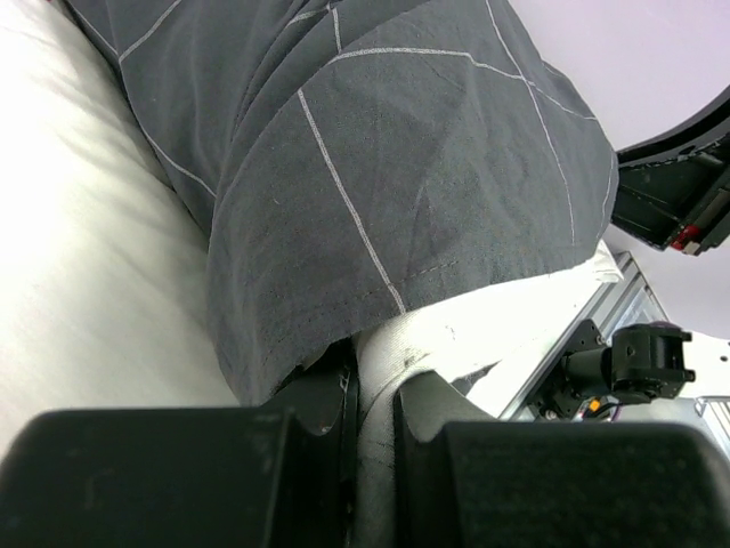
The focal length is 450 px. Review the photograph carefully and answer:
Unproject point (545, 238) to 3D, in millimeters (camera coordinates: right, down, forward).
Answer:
(49, -10, 120)

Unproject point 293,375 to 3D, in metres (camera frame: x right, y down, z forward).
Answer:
(-0.016, 0.022, 0.098)

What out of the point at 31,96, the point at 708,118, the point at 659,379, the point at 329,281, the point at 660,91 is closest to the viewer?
the point at 329,281

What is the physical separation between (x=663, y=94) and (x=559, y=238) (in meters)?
0.708

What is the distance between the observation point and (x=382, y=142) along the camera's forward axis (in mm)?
112

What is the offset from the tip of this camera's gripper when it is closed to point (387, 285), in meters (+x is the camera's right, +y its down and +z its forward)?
(0.004, -0.017, -0.052)

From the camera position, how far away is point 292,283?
0.348 feet

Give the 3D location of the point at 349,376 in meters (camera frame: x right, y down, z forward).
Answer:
(-0.004, 0.022, 0.097)

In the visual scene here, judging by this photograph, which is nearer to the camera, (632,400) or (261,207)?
(261,207)

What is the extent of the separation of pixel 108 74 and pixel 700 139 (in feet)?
1.143

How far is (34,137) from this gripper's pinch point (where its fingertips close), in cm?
17.1

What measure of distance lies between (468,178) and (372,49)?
4.7 centimetres

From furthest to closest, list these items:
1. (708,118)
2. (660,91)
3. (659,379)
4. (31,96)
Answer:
1. (660,91)
2. (659,379)
3. (708,118)
4. (31,96)

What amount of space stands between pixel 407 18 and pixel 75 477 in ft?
0.456

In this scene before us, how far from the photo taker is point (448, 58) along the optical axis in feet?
0.421

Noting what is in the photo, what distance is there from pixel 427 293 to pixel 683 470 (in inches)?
2.64

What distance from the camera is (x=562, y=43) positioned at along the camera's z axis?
0.708 meters

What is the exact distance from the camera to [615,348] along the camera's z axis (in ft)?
1.766

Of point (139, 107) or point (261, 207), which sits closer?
point (261, 207)

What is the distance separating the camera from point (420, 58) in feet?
0.411

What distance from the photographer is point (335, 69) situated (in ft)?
0.396

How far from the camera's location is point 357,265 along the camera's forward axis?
0.101 m

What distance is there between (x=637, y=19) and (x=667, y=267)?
16.11 inches

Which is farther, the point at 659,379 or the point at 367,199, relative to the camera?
the point at 659,379

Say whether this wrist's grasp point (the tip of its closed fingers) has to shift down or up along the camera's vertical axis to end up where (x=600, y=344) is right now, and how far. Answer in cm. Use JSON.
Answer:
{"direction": "down", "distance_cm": 8.4}

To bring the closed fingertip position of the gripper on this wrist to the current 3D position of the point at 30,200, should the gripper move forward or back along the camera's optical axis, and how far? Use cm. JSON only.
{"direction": "forward", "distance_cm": 3.2}

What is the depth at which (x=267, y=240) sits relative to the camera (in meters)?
0.114
